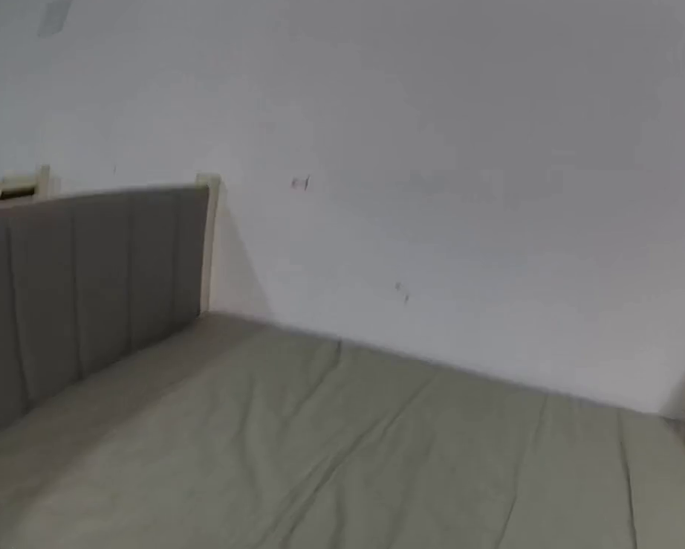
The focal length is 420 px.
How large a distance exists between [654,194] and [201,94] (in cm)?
129.3

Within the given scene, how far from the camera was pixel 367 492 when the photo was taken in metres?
0.572

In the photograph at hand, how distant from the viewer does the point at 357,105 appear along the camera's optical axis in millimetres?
1074

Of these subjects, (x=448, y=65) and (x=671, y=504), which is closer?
(x=671, y=504)

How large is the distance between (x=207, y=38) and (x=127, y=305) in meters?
0.818

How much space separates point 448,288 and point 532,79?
578mm

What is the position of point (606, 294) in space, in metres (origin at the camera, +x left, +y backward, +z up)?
(-0.660, -0.926, -0.030)

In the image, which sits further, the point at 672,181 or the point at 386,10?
the point at 386,10

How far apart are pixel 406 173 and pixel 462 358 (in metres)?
0.506

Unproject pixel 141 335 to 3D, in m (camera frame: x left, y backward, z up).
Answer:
(0.503, -0.993, -0.124)

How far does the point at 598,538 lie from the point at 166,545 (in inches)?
24.46

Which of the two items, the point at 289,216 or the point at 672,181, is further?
the point at 289,216

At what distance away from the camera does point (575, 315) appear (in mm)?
961

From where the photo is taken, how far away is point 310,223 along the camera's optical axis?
3.822 feet

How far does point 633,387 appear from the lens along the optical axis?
3.036 ft

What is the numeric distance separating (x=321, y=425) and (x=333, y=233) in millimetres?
553

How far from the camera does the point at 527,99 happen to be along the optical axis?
0.931 meters

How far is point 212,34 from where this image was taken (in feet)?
3.886

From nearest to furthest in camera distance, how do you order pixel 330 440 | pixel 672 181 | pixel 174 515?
pixel 174 515, pixel 330 440, pixel 672 181

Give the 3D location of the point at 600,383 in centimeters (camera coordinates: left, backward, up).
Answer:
(-68.7, -95.7, -28.1)

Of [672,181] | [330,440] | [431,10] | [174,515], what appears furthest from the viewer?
[431,10]

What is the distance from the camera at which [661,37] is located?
77.7 centimetres

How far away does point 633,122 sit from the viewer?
84.4 cm
